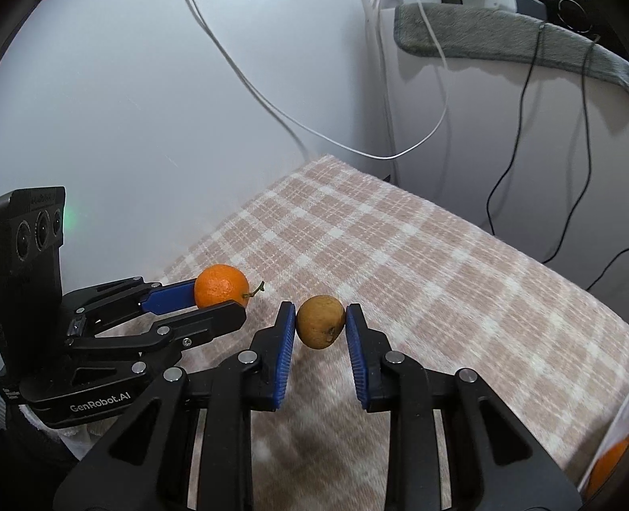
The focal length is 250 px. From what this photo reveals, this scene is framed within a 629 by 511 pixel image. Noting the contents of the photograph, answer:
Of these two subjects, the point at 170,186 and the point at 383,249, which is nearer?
the point at 383,249

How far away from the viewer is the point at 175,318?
11.0 cm

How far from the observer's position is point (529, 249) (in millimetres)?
289

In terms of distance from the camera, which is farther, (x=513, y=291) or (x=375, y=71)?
(x=375, y=71)

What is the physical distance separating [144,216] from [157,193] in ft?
0.09

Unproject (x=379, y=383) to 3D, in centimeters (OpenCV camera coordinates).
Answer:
(2.0, 4.1, 7.0)

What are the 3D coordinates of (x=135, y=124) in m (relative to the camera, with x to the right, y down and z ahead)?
(-0.162, -0.116, 0.155)

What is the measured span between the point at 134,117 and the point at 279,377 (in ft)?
0.77

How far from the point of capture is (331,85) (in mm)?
267

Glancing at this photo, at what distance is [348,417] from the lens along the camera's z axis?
0.388ft

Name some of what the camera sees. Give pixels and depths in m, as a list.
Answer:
- cloth [435, 283]: 0.155 m
- small brown-yellow fruit [321, 321]: 0.114 m
- tangerine [220, 289]: 0.137 m

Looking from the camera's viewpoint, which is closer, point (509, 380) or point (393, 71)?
point (509, 380)

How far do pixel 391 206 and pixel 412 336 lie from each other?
0.12 metres

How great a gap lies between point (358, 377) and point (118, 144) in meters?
0.25

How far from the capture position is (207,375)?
0.240 feet

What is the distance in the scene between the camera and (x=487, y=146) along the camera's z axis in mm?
257

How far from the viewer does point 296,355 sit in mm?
152

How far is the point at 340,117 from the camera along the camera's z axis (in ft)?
1.00
